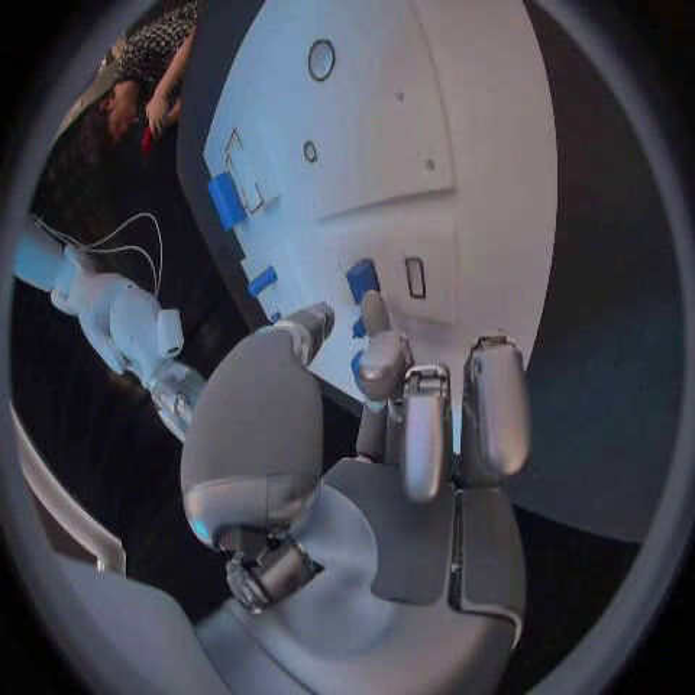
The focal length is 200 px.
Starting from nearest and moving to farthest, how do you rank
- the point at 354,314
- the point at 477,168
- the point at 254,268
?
the point at 477,168 < the point at 354,314 < the point at 254,268

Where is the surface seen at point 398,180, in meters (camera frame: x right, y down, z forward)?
(0.026, -0.073, 0.089)

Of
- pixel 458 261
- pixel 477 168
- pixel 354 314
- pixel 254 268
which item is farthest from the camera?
pixel 254 268

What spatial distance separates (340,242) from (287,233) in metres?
0.078

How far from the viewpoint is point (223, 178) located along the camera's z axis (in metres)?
0.184

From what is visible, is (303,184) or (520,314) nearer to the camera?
(520,314)

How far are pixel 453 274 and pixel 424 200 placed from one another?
0.038m

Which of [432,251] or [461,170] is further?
[432,251]

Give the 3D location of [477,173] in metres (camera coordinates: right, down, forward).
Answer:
(0.061, -0.067, 0.068)

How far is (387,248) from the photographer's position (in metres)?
0.121

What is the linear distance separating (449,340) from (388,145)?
11.1cm

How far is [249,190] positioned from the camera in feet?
0.516

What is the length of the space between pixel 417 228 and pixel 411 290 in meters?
0.034

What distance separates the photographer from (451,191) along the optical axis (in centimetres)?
8.1

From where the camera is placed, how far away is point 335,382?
0.348 meters

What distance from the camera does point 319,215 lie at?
0.140 m

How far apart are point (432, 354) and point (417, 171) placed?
110 millimetres

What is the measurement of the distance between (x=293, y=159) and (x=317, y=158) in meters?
0.031

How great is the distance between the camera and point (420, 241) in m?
0.103

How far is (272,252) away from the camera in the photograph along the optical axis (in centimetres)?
22.6

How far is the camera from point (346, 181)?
0.357ft

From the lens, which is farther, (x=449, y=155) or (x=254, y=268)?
(x=254, y=268)

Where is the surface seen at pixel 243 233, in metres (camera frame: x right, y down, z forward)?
(-0.169, -0.144, 0.261)
